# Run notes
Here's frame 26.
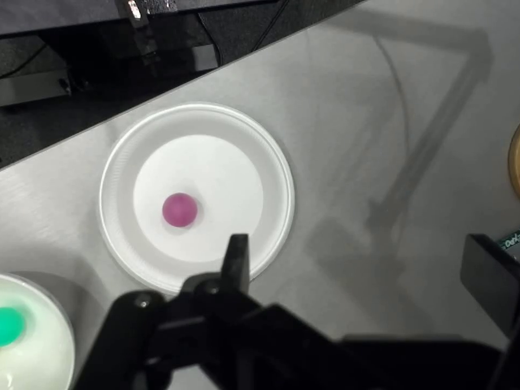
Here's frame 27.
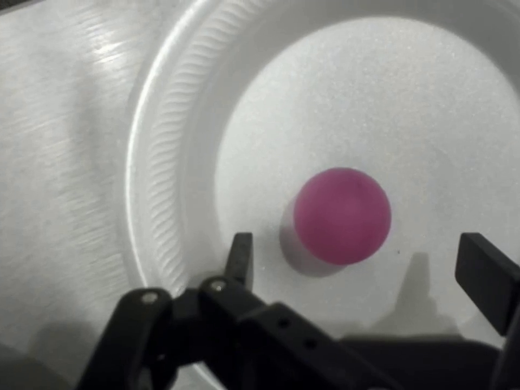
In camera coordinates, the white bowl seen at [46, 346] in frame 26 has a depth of 17 in.
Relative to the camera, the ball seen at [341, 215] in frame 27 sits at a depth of 6 in.
